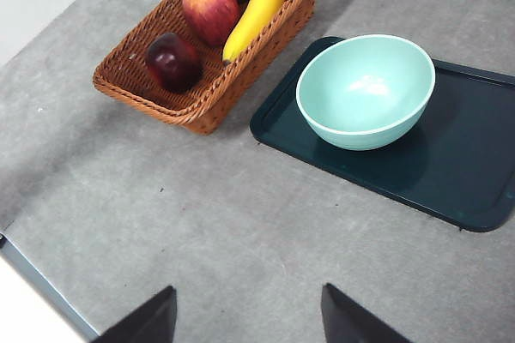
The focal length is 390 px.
Prompt: whats the distance gripper tips -> the dark tray at (449, 169)
Use m. Digits only.
Response: 0.290

Prompt: By how much, and which way, is the teal bowl at (365, 90) off to the side of the gripper in m?
Response: right 0.122

Prompt: Is the teal bowl at (365, 90) beyond where the jaws end up after a 0.7 meters advance along their pointing direction?
Response: no

Prompt: Do the fingers need to come up or go down in the wrist cam's view to aim at the teal bowl at (365, 90)?
Response: up

